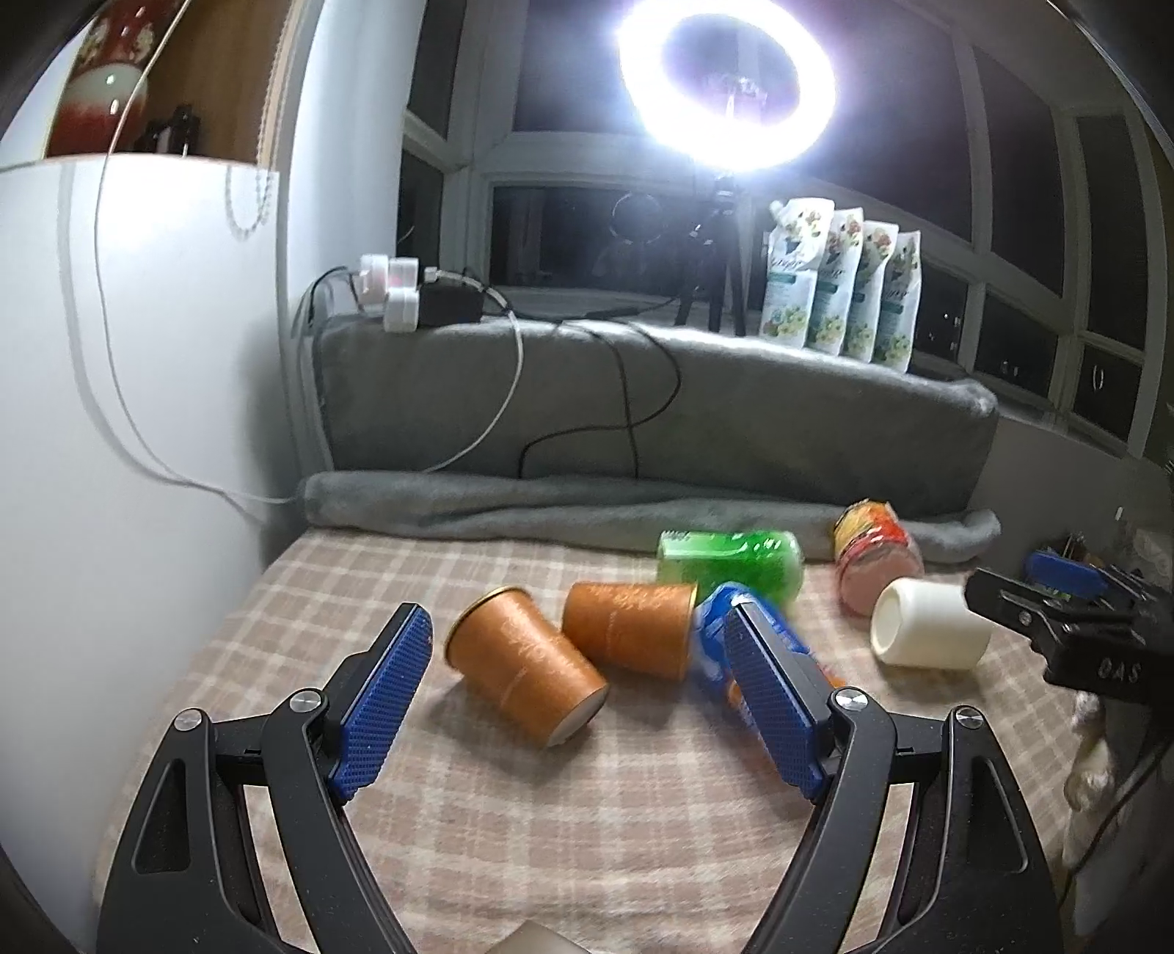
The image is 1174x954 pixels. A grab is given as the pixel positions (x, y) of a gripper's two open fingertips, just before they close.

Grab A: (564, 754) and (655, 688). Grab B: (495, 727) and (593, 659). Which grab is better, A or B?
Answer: B

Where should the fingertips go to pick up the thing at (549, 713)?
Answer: [[472, 709], [571, 630]]

